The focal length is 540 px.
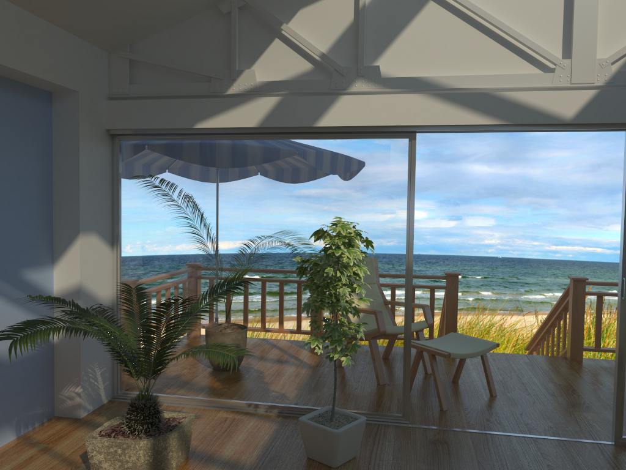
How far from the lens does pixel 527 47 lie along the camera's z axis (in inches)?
134

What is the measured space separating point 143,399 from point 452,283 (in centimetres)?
347

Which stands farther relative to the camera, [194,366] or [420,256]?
[420,256]

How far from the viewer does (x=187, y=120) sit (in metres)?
3.77

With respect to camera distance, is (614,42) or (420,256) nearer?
(614,42)

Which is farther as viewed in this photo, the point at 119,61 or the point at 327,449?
the point at 119,61

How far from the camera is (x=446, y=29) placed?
353 cm

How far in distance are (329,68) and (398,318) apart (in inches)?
69.3

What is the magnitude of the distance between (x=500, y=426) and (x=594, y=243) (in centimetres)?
676

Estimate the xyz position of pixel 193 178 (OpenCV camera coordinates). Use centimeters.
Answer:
(-86, -41, 392)

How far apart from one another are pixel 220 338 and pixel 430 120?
6.90ft

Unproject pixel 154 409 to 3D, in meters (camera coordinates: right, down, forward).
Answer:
(-0.87, 0.96, 2.98)

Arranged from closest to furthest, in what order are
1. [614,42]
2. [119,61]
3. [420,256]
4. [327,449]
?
[327,449] < [614,42] < [119,61] < [420,256]

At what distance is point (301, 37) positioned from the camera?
364 centimetres

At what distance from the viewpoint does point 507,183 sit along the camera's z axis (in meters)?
9.73

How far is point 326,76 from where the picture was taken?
368cm

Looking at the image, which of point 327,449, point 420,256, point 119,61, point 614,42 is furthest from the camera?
point 420,256

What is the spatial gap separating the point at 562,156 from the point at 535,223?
1.22m

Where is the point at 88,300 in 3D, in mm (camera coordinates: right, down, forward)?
(-1553, 454, 3748)

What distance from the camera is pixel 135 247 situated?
13.2 feet

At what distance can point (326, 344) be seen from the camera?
12.4 feet

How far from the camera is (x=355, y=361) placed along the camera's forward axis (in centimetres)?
376

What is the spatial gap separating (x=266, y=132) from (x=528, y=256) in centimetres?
733
